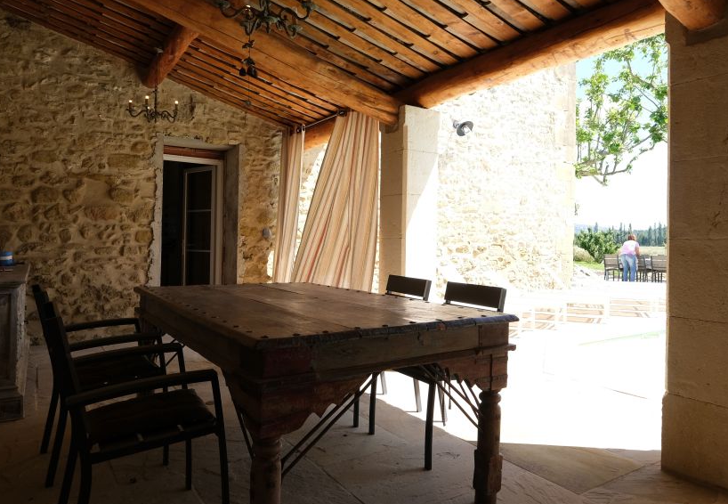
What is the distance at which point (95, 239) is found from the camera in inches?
212

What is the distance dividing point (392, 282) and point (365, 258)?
1.52m

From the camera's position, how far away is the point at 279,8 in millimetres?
3712

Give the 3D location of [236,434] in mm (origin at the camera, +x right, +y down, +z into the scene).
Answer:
(-712, 1019, 2995)

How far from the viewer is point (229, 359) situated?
6.02 ft

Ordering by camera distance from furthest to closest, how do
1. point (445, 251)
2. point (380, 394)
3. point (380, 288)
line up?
1. point (445, 251)
2. point (380, 288)
3. point (380, 394)

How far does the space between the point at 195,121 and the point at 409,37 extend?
123 inches

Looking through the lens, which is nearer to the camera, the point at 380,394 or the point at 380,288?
the point at 380,394

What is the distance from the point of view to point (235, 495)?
7.52ft

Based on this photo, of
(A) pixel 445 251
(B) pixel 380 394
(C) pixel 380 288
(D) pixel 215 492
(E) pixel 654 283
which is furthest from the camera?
(E) pixel 654 283

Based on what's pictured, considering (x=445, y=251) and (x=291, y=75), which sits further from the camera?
(x=445, y=251)

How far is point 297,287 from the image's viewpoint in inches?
132

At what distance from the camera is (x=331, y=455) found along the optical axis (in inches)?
108

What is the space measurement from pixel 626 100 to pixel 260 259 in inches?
395

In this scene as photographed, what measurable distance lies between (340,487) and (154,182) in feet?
14.2

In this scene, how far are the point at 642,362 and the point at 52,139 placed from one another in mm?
5978

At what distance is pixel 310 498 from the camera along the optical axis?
227cm

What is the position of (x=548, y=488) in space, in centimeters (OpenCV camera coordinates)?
(83, 106, 240)

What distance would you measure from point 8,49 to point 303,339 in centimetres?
503

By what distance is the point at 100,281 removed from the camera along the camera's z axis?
17.8 ft

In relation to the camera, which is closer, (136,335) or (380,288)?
(136,335)

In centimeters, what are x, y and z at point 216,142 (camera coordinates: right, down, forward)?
(-170, -126, 606)

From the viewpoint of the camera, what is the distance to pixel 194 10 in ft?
12.2
